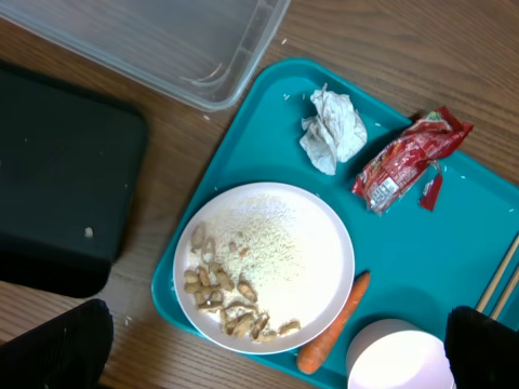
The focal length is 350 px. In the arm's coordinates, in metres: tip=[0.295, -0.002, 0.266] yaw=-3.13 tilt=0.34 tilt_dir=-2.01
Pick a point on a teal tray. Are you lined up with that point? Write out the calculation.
Teal tray: pixel (428, 253)
Where the gripper would land: (239, 189)
Error right in the image ~ 0.215 m
Error up in the image ~ -0.076 m
Image right, in the arm's axes = (cos(yaw), sin(yaw)) = (cos(-3.13), sin(-3.13)) = (-1.000, -0.012)
Image up, in the arm's axes = (-sin(yaw), cos(yaw)) = (0.012, -1.000)
Move = error right * image right + error up * image up = 0.215 * (-1.000, -0.012) + (-0.076) * (0.012, -1.000) = (-0.216, 0.073) m
New position = tip + move = (0.295, -0.002) + (-0.216, 0.073) = (0.079, 0.071) m
Distance to move = sqrt((-0.216)**2 + 0.073**2) = 0.228 m
Lined up (within 0.02 m)? 0.228 >= 0.02, so no
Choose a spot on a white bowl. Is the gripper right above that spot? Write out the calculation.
White bowl: pixel (323, 220)
Where the gripper would land: (239, 189)
Error right in the image ~ 0.087 m
Error up in the image ~ -0.034 m
Image right, in the arm's axes = (cos(yaw), sin(yaw)) = (cos(-3.13), sin(-3.13)) = (-1.000, -0.012)
Image up, in the arm's axes = (-sin(yaw), cos(yaw)) = (0.012, -1.000)
Move = error right * image right + error up * image up = 0.087 * (-1.000, -0.012) + (-0.034) * (0.012, -1.000) = (-0.087, 0.033) m
New position = tip + move = (0.295, -0.002) + (-0.087, 0.033) = (0.208, 0.031) m
Distance to move = sqrt((-0.087)**2 + 0.033**2) = 0.093 m
Lined up (within 0.02 m)? 0.093 >= 0.02, so no
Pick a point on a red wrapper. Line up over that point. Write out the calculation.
Red wrapper: pixel (426, 144)
Where the gripper would land: (239, 189)
Error right in the image ~ 0.188 m
Error up in the image ~ 0.047 m
Image right, in the arm's axes = (cos(yaw), sin(yaw)) = (cos(-3.13), sin(-3.13)) = (-1.000, -0.012)
Image up, in the arm's axes = (-sin(yaw), cos(yaw)) = (0.012, -1.000)
Move = error right * image right + error up * image up = 0.188 * (-1.000, -0.012) + 0.047 * (0.012, -1.000) = (-0.187, -0.049) m
New position = tip + move = (0.295, -0.002) + (-0.187, -0.049) = (0.108, -0.051) m
Distance to move = sqrt((-0.187)**2 + (-0.049)**2) = 0.193 m
Already lined up (within 0.02 m)? 0.193 >= 0.02, so no
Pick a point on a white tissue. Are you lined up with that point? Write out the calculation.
White tissue: pixel (335, 138)
Where the gripper would land: (239, 189)
Error right in the image ~ 0.088 m
Error up in the image ~ 0.051 m
Image right, in the arm's axes = (cos(yaw), sin(yaw)) = (cos(-3.13), sin(-3.13)) = (-1.000, -0.012)
Image up, in the arm's axes = (-sin(yaw), cos(yaw)) = (0.012, -1.000)
Move = error right * image right + error up * image up = 0.088 * (-1.000, -0.012) + 0.051 * (0.012, -1.000) = (-0.087, -0.052) m
New position = tip + move = (0.295, -0.002) + (-0.087, -0.052) = (0.208, -0.054) m
Distance to move = sqrt((-0.087)**2 + (-0.052)**2) = 0.101 m
Lined up (within 0.02 m)? 0.101 >= 0.02, so no
